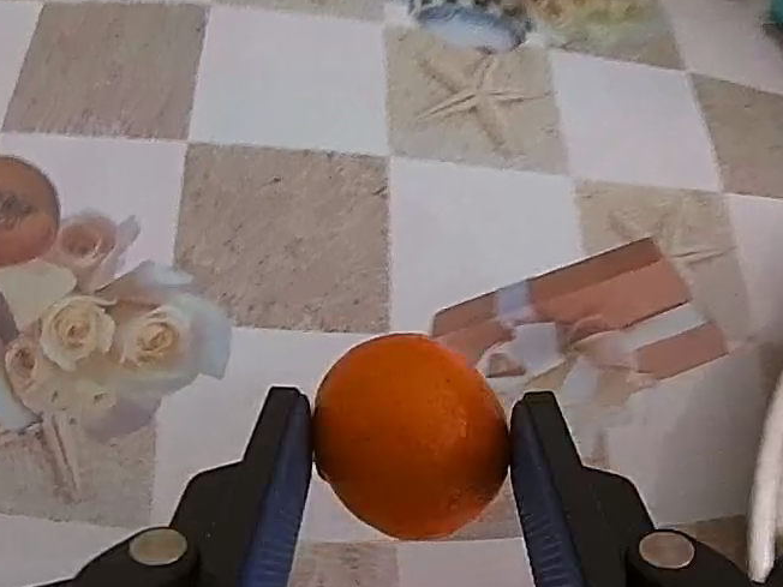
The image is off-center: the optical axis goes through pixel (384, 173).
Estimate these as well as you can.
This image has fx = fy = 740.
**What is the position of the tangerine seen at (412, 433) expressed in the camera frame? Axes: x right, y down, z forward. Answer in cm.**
(0.2, 3.4, 11.2)

